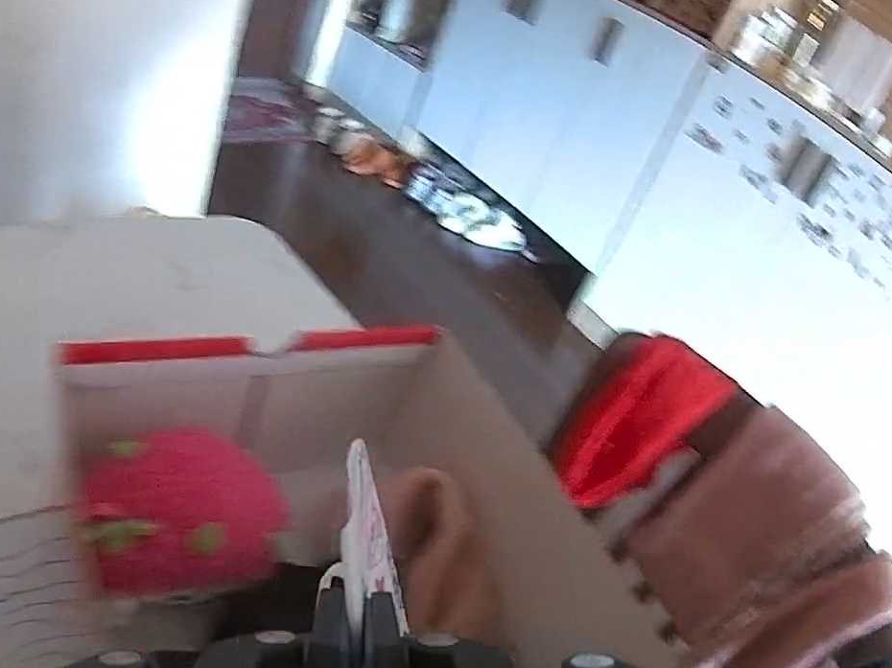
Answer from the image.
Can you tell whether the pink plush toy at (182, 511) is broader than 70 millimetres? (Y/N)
Y
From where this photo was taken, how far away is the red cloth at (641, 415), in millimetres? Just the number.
644
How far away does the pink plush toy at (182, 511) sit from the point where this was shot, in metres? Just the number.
0.276
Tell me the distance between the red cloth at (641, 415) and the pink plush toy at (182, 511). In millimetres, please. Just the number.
499
